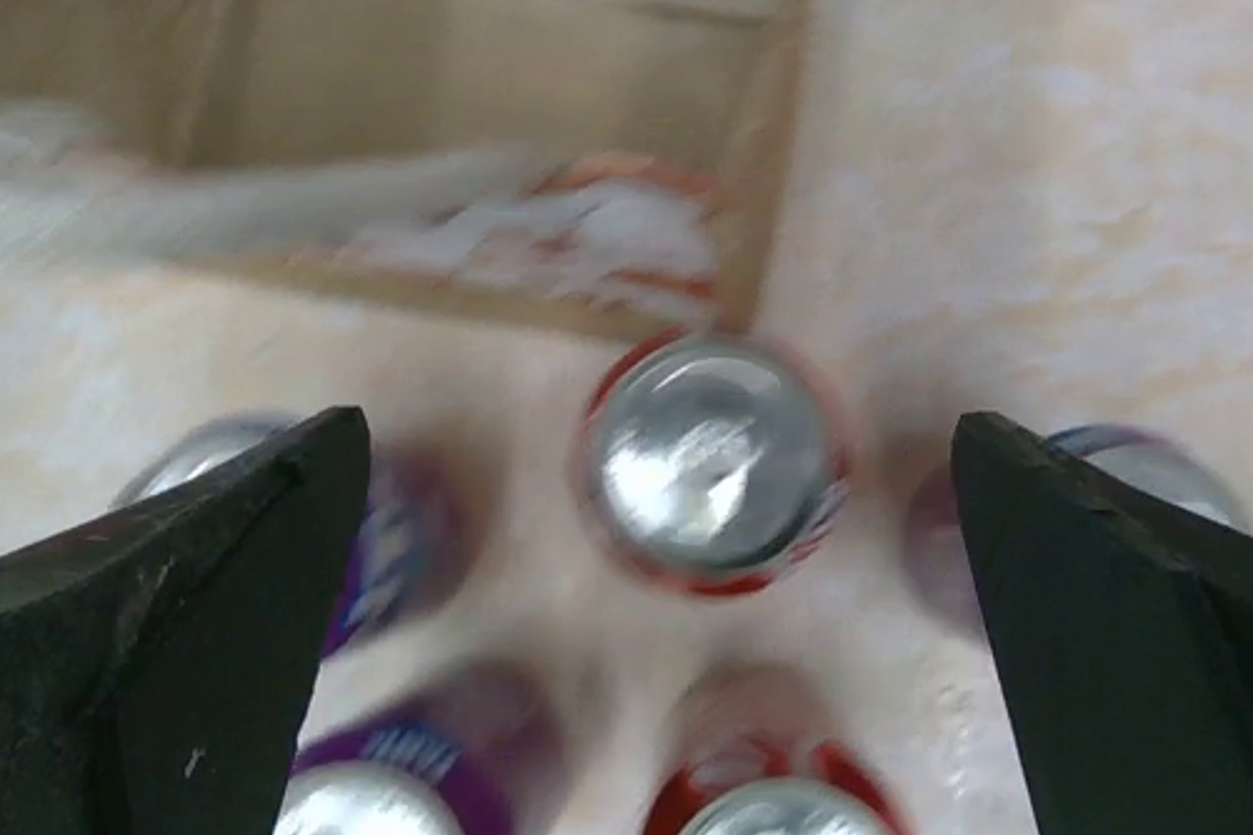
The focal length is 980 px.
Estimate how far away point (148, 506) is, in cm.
10.6
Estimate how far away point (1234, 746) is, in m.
0.076
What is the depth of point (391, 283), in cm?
34.7
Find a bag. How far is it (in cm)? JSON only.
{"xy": [388, 46], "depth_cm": 36.5}
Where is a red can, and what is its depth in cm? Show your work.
Pixel: (709, 458)
Edge pixels: (633, 365), (791, 562)
Size in the image = sqrt((791 - 633)^2 + (562 - 365)^2) = 253 px
Physical size: about 5.6 cm
Distance from the camera = focal length * physical size / size in the image = 980 * 5.6 / 253 = 21.7 cm
